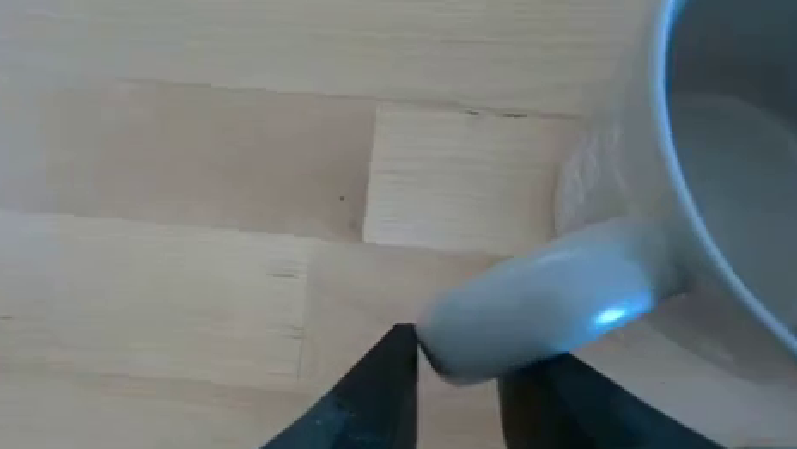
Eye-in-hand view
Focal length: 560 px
Prompt: Would moving the gripper 3 cm in its pointing direction leave it still before the grey-beige mug at (763, 166)?
A: Yes B: No
Response: A

Prompt: Where is the grey-beige mug at (763, 166) left-right relative to the gripper fingers, and how far?
A: right: 10.1 cm B: left: 10.1 cm
Response: A

